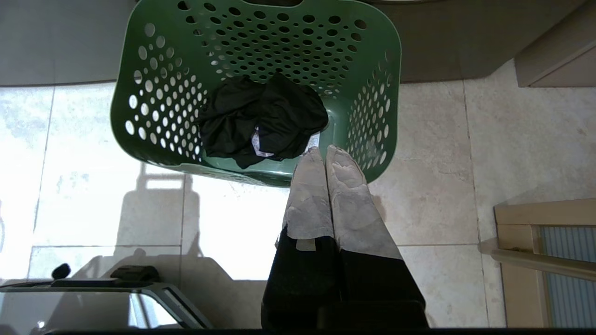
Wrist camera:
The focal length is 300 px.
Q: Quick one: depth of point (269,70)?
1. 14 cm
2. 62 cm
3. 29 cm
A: 2
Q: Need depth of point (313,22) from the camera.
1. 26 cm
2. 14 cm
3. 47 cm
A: 3
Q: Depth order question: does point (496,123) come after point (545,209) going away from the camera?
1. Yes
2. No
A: 1
